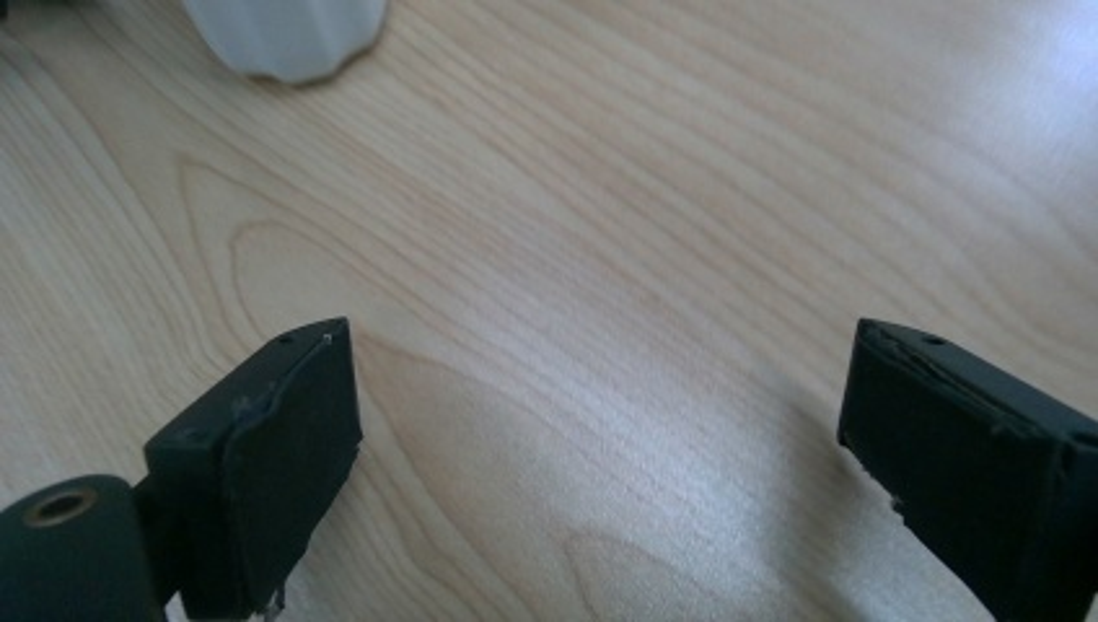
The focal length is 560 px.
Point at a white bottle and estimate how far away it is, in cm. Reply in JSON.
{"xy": [288, 40], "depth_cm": 13.8}
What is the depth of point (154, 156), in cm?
13.9
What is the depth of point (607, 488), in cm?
10.0
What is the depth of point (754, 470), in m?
0.102
